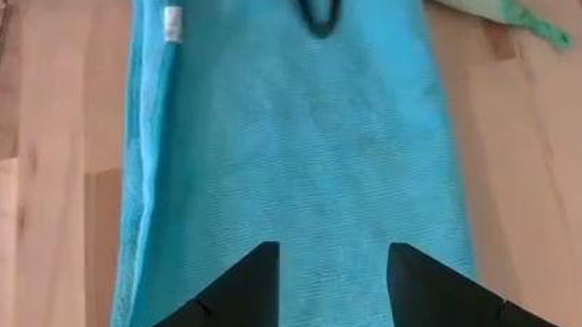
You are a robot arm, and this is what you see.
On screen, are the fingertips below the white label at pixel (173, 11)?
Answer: yes
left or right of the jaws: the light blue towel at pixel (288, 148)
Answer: left
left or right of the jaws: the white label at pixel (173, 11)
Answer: left
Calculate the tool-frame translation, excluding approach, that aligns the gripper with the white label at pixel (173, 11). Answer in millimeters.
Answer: 86 mm left; 61 mm up
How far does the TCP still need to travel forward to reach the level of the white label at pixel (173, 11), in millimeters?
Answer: approx. 192 mm
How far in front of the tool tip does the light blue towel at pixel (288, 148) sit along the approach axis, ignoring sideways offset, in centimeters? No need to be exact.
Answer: approx. 16 cm
